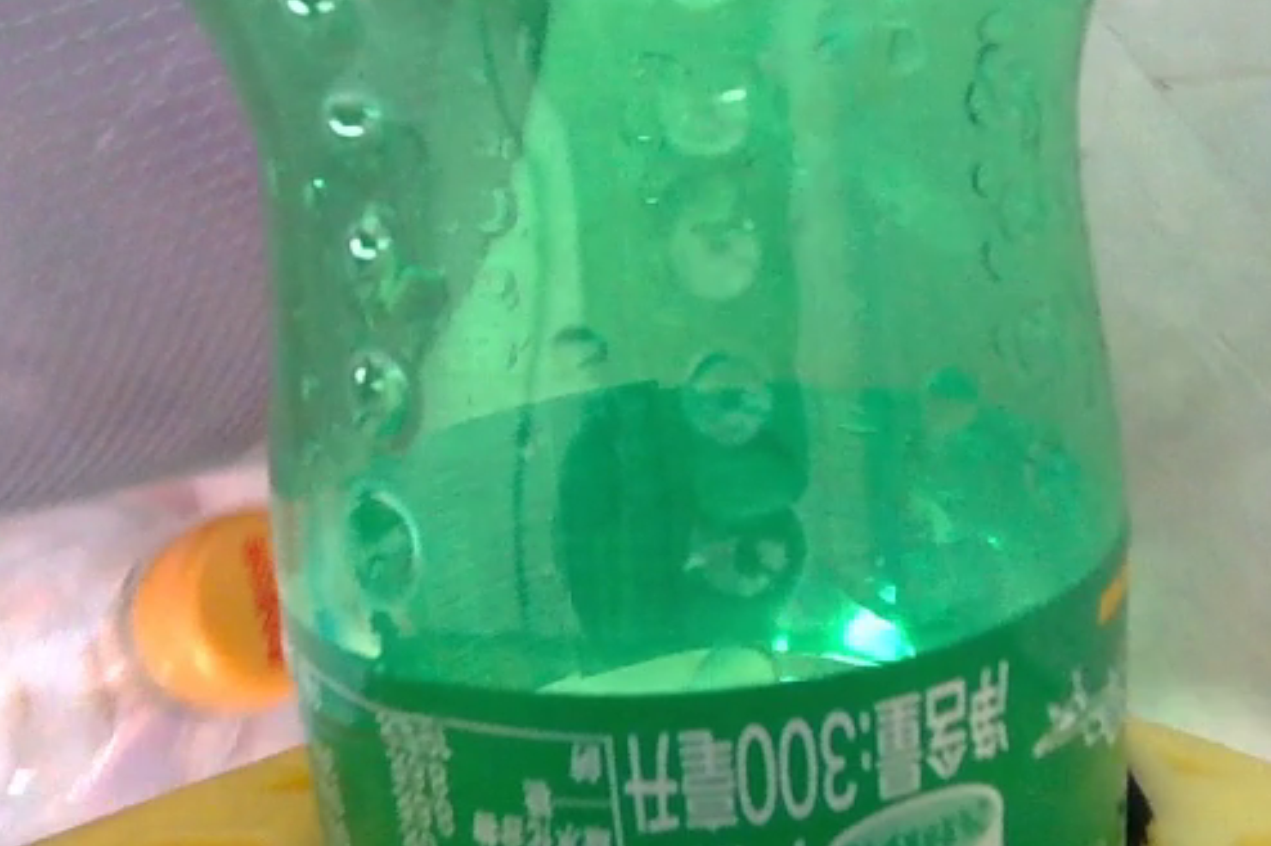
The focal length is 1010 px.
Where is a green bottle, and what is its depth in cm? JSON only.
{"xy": [698, 510], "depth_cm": 5.9}
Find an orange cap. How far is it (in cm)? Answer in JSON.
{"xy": [207, 597], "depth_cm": 14.2}
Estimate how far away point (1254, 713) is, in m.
0.101
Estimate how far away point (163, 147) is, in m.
0.126
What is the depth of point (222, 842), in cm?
7.0
